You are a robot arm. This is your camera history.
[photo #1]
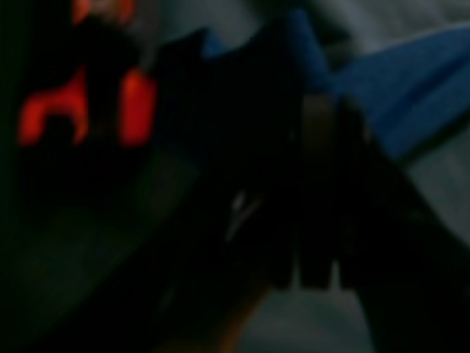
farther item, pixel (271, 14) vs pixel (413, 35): Pixel (413, 35).
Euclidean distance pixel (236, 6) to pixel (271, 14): 0.018m.
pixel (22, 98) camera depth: 0.169m.
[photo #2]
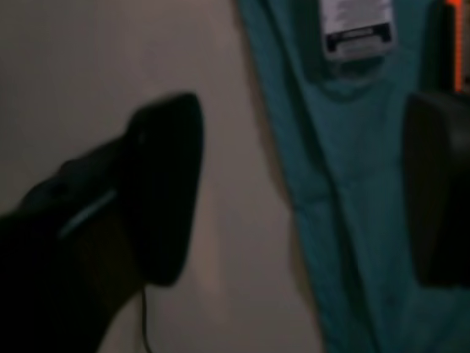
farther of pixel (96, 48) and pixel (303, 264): Pixel (96, 48).
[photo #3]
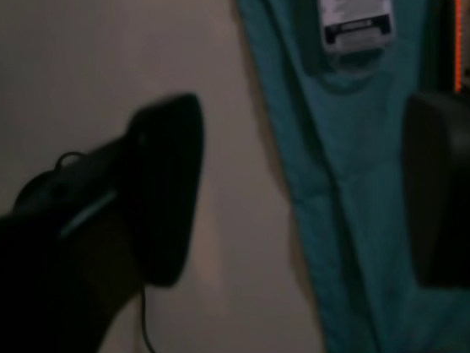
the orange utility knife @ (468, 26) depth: 0.263m.
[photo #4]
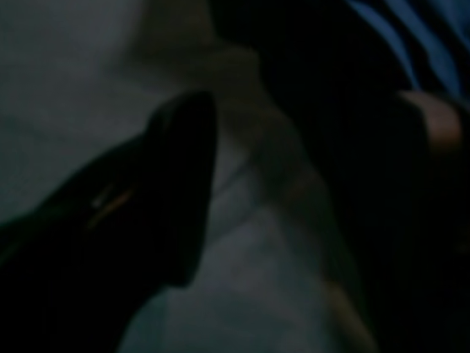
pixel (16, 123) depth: 0.144m.
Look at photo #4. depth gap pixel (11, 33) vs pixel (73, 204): 0.069m.
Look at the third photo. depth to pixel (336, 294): 0.302m.
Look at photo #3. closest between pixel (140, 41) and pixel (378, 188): Pixel (378, 188).
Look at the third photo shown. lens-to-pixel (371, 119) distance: 0.297m.
